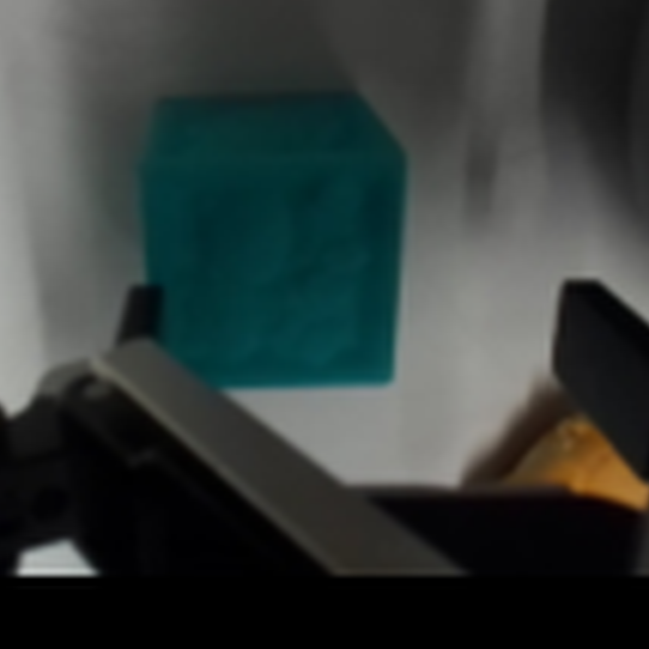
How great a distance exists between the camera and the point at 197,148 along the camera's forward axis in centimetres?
15.4

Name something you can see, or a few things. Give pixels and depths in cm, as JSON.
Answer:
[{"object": "cube", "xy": [275, 245], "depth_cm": 15.7}]

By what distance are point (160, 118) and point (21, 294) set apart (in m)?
0.072

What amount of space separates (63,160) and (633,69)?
154mm

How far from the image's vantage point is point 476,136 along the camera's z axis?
0.665ft

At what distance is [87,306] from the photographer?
211mm

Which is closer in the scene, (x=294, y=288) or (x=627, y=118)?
(x=294, y=288)

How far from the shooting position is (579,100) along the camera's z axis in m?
0.202

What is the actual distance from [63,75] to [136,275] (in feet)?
0.200

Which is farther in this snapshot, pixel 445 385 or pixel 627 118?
pixel 445 385

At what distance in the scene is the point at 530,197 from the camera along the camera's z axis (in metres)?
0.214

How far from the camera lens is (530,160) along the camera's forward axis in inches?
8.21

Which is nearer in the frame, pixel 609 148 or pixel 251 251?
pixel 251 251

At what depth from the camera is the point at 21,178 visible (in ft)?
0.621

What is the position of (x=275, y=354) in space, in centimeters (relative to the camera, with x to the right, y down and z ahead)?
(-1.1, 0.7, 16.9)

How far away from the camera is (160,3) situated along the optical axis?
172mm

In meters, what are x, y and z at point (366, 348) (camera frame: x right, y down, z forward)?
(0.009, 0.005, 0.172)
